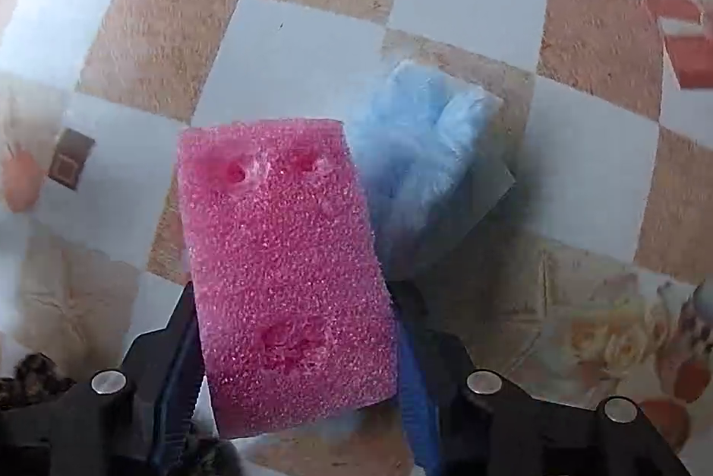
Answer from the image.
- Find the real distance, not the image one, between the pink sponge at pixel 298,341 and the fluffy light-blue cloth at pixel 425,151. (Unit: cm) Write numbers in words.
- seven centimetres
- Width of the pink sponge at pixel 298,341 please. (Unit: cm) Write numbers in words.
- four centimetres
